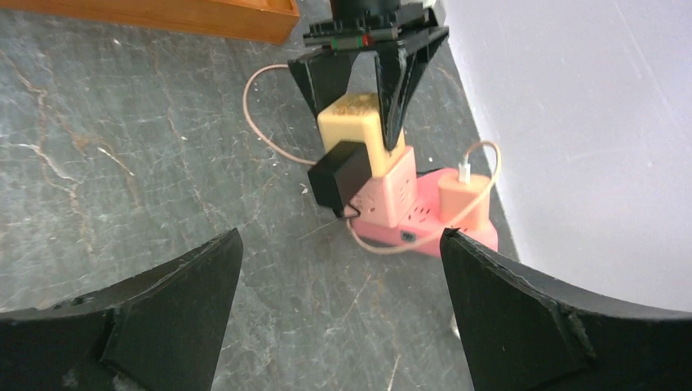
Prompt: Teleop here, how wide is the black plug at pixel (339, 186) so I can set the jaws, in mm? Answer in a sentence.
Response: The true width of the black plug at pixel (339, 186) is 39 mm.

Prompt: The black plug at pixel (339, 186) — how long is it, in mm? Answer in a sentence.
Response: The actual length of the black plug at pixel (339, 186) is close to 59 mm.

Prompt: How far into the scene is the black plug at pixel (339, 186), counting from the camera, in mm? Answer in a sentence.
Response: The distance between the lens and the black plug at pixel (339, 186) is 256 mm.

